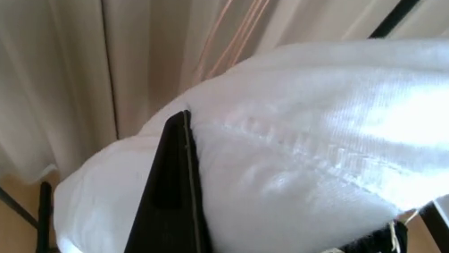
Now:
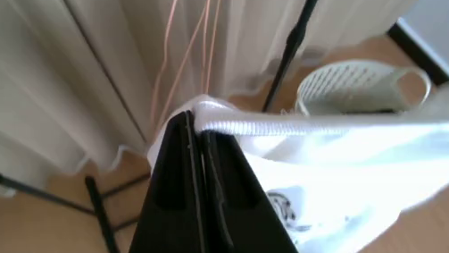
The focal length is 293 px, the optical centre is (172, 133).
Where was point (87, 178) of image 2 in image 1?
[44, 184]
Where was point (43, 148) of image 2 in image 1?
[10, 135]
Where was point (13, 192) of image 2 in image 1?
out of view
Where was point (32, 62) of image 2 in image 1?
[37, 35]
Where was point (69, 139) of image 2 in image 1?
[42, 135]
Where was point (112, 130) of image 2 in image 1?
[90, 143]
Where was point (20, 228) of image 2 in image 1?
out of view
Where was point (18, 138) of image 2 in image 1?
out of view
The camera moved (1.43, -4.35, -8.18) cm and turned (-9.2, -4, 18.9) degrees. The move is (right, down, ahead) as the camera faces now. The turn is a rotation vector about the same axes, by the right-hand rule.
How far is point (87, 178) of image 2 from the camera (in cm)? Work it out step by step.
Same point in image 1: (44, 184)
Lens distortion: small
Corrected for the turn = (44, 184) rotated by (9.2, 4, -18.9) degrees = (85, 170)
Shift in y = 170 − 178 = -8 px, too small to triangulate
Depth ≈ 140.6 cm
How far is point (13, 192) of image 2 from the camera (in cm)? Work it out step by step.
Same point in image 1: out of view, so can't triangulate
Depth ≈ 142.8 cm
